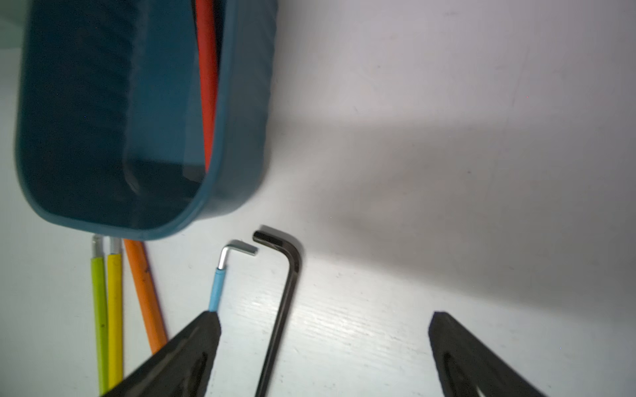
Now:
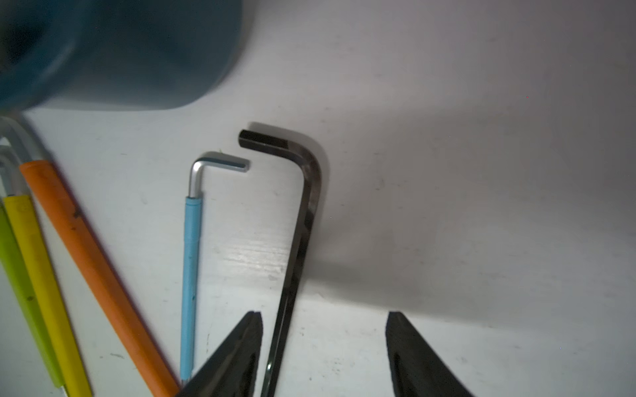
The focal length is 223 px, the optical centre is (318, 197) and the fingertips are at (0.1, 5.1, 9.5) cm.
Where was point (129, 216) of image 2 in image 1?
[178, 275]
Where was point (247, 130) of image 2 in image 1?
[258, 231]
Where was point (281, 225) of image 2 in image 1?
[273, 293]
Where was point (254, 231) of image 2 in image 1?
[256, 295]
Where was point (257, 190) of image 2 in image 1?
[260, 267]
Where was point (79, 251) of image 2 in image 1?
[143, 297]
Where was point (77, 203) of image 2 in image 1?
[149, 263]
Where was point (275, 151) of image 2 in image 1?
[274, 247]
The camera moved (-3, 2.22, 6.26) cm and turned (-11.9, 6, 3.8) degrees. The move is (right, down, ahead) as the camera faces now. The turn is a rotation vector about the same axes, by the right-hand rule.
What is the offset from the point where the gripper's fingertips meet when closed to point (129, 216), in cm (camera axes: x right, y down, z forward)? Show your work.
Match in image 1: (178, 275)
Lens distortion: small
Without the rotation = (178, 275) rotated by (11.9, -6, -3.8) degrees = (156, 239)
Disparity in x = 156 - 129 = 27 px
Pixels from centre = 156 - 318 = -162 px
Depth = (focal length * move right - pixels from centre * move ahead) / disparity = (223 * (-3) - (-162) * 6.26) / 27 = (-669 - (-1014.12)) / 27 = 345.12 / 27 = 12.8 cm
Right of the camera = (x - centre x) * depth / focal length = (129 - 318) * 12.8 / 223 = -10.8 cm
Down from the camera = (y - centre y) * depth / focal length = (216 - 197) * 12.8 / 223 = 1.1 cm
From the fingertips = (right, down, depth) - fingertips = (-10.8, 1.1, 12.8) - (0.1, 5.1, 9.5) = (-10.9, -4.0, 3.3) cm
Between the fingers? no
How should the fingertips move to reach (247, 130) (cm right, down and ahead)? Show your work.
Match in image 1: (258, 231)
Lens distortion: small, but non-square pixels can throw off triangulation
Estimated depth ≈ 10.5 cm
Right of the camera ≈ -3.3 cm
Down from the camera ≈ -3.0 cm
From the fingertips = (right, down, depth) - fingertips = (-3.3, -3.0, 10.5) - (0.1, 5.1, 9.5) = (-3.4, -8.1, 1.0) cm
Between the fingers? no
